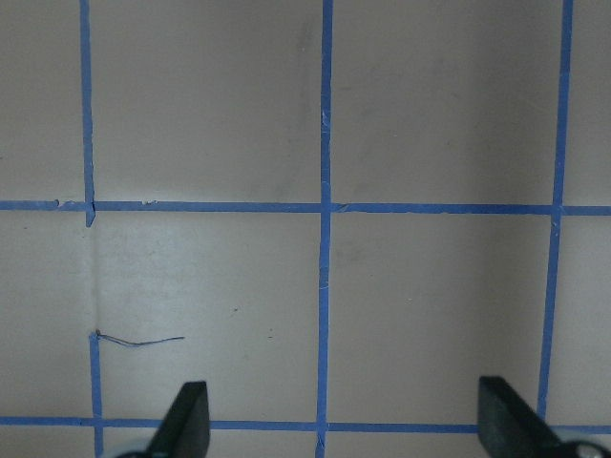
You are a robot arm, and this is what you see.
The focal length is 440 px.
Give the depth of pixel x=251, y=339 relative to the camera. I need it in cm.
47.9
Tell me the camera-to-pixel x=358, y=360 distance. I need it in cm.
48.0
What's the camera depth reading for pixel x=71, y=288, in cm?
47.6
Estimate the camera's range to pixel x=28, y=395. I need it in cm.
49.0
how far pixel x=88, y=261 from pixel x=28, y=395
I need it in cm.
16.9
